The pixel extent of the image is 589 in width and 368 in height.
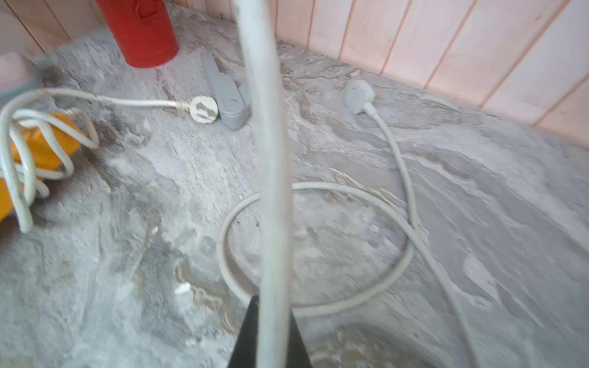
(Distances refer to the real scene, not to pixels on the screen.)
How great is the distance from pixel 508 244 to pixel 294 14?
0.419 metres

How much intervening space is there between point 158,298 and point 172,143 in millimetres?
168

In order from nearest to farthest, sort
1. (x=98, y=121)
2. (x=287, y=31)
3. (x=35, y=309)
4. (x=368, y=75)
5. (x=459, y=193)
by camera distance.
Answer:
(x=35, y=309)
(x=459, y=193)
(x=98, y=121)
(x=368, y=75)
(x=287, y=31)

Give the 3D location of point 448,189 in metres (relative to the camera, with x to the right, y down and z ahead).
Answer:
(0.160, 0.005, 0.264)

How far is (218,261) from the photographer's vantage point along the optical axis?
0.207 m

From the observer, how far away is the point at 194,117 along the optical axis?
281 millimetres

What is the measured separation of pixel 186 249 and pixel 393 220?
20.1 centimetres

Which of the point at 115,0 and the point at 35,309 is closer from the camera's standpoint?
the point at 35,309

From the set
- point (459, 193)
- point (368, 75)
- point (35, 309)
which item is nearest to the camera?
point (35, 309)

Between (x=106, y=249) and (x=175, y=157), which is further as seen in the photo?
(x=175, y=157)

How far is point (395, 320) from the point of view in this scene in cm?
19.5

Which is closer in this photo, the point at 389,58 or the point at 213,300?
the point at 213,300

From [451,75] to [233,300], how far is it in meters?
0.402

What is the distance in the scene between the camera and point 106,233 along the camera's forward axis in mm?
211

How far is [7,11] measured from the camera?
1.114 ft

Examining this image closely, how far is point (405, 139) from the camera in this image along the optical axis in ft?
0.979

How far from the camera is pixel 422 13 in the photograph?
0.328 metres

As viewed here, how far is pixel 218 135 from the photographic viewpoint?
0.285 m

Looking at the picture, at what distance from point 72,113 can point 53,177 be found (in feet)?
0.233

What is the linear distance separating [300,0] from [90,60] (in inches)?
14.67

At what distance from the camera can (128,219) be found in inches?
8.67

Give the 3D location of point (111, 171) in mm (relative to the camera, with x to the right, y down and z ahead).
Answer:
(-214, -14, 247)

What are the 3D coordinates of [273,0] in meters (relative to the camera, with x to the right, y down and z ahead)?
(-0.039, -0.307, 0.404)
